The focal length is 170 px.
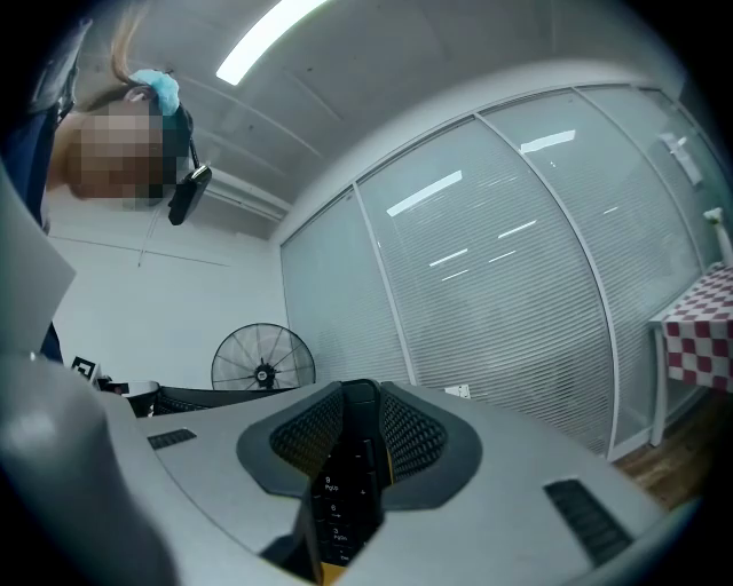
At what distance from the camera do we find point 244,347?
1.123m

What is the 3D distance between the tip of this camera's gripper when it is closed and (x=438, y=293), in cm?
84.8

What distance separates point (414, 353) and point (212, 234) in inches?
81.23

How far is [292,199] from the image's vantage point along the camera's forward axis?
5.522ft

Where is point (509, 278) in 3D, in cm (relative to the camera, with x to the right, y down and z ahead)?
(67.0, -8.8, 67.8)

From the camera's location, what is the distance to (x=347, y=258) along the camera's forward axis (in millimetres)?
1208

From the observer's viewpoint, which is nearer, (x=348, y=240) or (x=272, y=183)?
(x=348, y=240)

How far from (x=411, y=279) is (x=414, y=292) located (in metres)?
0.072

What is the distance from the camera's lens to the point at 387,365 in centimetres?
98.3

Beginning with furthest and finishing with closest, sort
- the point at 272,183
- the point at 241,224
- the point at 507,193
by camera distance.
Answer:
the point at 272,183, the point at 241,224, the point at 507,193

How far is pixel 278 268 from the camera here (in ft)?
5.473

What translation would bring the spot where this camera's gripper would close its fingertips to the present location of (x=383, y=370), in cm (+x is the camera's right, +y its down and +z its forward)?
(11.0, 38.5, 88.8)

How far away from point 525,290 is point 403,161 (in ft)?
3.575

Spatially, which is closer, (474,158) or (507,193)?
(507,193)

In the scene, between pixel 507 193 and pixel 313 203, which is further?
pixel 313 203

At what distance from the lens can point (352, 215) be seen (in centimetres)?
121.6

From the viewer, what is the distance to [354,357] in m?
1.112

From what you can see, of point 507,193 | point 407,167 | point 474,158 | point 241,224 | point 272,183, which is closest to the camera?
point 507,193

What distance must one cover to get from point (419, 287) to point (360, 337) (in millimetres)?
486

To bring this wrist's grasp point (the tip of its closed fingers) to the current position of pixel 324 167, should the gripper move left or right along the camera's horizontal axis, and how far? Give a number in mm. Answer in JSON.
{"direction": "left", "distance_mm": 394}

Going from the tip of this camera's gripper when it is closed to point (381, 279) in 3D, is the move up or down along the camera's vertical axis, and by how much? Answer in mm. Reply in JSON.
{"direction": "up", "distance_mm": 159}

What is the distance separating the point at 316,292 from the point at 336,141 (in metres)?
1.538

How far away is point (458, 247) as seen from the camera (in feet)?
2.675

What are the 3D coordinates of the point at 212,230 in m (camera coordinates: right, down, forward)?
(-1.541, -0.672, 1.349)

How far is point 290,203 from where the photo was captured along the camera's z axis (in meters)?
1.699

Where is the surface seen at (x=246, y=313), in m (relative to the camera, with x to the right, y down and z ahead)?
(-1.111, 0.147, 1.438)

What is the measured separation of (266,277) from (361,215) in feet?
4.038
